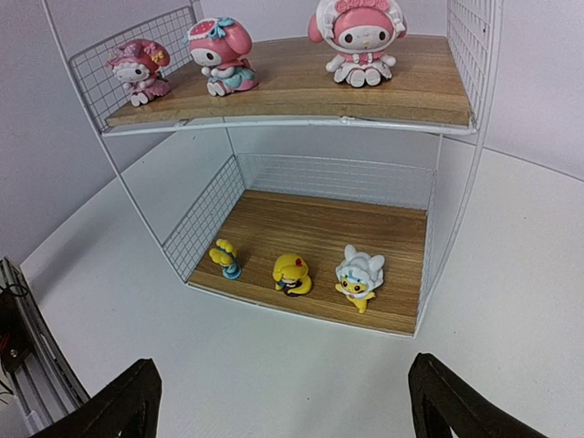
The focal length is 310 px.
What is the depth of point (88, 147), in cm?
60.0
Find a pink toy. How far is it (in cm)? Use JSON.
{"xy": [220, 40], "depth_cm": 17.2}
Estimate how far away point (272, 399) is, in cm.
28.7
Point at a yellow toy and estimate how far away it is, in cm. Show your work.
Pixel: (290, 269)
Opposite edges: (274, 279), (308, 271)
Size in the image = sqrt((308 - 274)**2 + (279 - 271)**2) = 35 px
Physical size ~ 3.7 cm
Distance = focal length * physical size / size in the image = 310 * 3.7 / 35 = 32.8 cm
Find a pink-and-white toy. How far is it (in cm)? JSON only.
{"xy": [359, 27], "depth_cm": 14.6}
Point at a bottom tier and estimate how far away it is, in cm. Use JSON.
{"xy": [268, 225], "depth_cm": 44.9}
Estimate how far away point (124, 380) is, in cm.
7.5
